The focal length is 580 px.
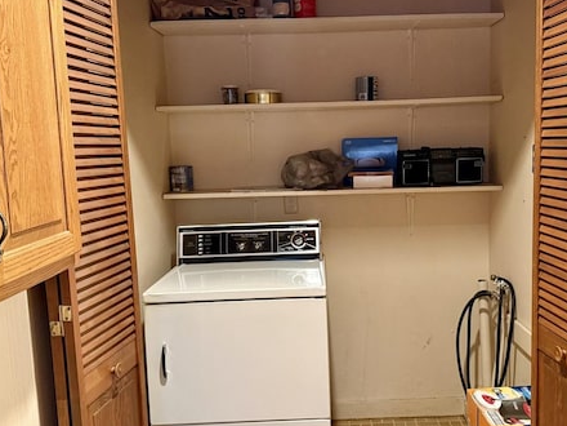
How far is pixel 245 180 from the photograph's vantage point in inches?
130

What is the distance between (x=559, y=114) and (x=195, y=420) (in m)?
1.85

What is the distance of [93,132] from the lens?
177 centimetres

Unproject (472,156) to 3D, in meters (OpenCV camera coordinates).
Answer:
(1.01, -0.30, 3.04)

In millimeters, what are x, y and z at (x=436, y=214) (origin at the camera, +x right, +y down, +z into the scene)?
(872, 11, 3251)

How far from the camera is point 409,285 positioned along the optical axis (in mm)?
3311

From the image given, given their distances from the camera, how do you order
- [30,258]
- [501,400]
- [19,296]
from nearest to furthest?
[30,258] → [19,296] → [501,400]

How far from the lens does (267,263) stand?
2.98 m

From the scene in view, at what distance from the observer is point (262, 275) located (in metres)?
2.68

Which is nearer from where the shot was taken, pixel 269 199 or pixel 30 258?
pixel 30 258

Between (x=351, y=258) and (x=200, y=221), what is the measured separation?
89 centimetres

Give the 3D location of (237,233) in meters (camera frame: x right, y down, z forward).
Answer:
(-0.24, 0.11, 3.08)

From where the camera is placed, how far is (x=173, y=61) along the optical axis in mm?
3248

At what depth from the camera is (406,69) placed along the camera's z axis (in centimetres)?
319

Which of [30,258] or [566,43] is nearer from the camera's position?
[30,258]

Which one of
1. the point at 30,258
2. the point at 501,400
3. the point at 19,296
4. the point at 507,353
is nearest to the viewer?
the point at 30,258

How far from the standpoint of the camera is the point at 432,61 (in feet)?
10.4

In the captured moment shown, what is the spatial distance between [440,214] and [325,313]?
1170mm

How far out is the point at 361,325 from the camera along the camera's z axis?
3346mm

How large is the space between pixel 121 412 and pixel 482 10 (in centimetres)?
267

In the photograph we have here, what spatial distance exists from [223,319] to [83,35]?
4.05 ft

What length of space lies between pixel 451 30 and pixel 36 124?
8.23ft

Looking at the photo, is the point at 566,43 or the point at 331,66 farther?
the point at 331,66
